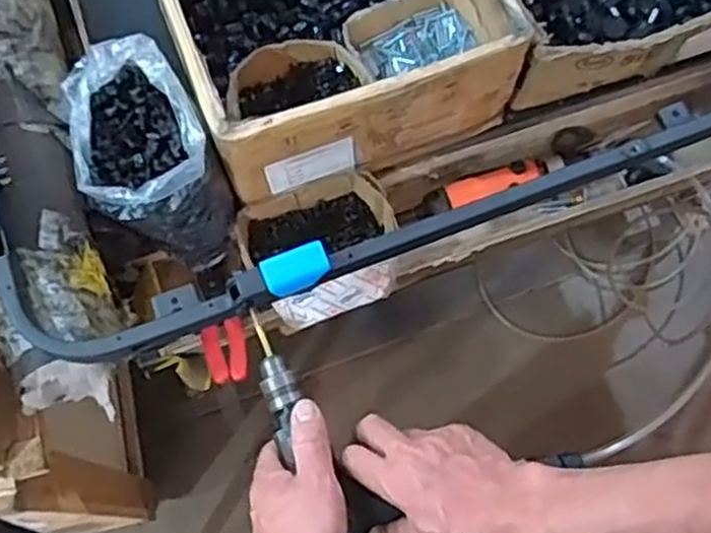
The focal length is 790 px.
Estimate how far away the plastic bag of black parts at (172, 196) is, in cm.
85.5
